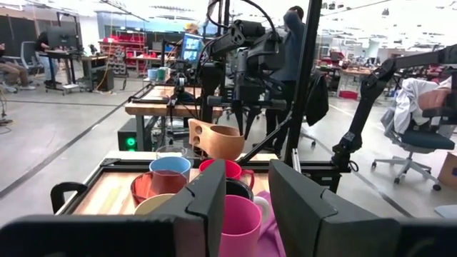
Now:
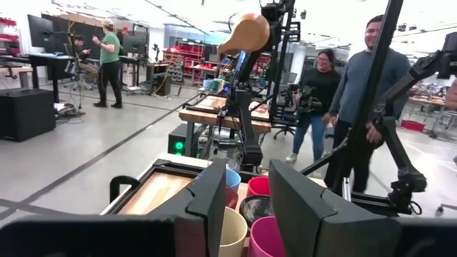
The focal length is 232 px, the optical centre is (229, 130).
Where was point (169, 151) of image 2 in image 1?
[120, 149]
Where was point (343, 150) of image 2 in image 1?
[289, 123]
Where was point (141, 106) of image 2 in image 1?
[82, 105]
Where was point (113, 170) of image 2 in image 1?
[58, 178]
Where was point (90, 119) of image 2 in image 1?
[19, 126]
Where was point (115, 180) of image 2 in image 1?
[56, 188]
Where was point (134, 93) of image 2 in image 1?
[71, 91]
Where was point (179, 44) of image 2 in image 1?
[117, 33]
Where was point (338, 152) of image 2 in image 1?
[284, 126]
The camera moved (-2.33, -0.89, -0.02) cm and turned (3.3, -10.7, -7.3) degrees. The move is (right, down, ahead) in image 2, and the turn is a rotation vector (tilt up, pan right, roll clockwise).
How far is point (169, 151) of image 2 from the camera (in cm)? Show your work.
In image 1: (120, 149)
Lens distortion: small
With the camera's turn undone = (120, 149) rotated by (-3.3, 10.7, 7.3) degrees = (166, 150)
Shift in x = 166 − 169 = -3 px, too small to triangulate
Depth ≈ 247.7 cm
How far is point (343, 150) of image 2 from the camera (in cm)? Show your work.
In image 1: (289, 123)
Lens distortion: small
With the camera's turn undone = (289, 123) rotated by (-3.3, 10.7, 7.3) degrees = (338, 147)
Shift in x = 338 − 343 = -5 px, too small to triangulate
Depth ≈ 83.9 cm
